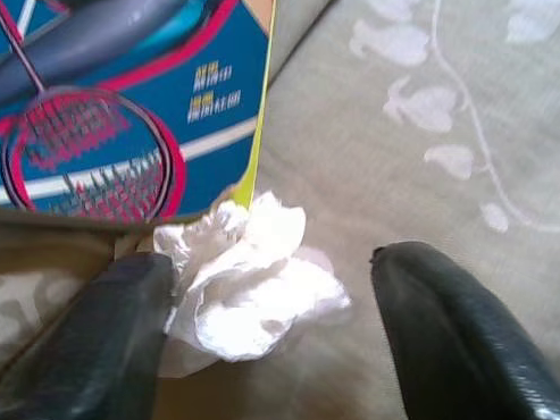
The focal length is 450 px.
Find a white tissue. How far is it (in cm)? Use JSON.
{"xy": [249, 282], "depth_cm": 10.3}
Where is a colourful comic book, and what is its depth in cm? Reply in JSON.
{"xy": [95, 100], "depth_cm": 11.7}
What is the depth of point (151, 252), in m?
0.105
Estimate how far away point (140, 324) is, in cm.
7.2
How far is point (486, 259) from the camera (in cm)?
12.2
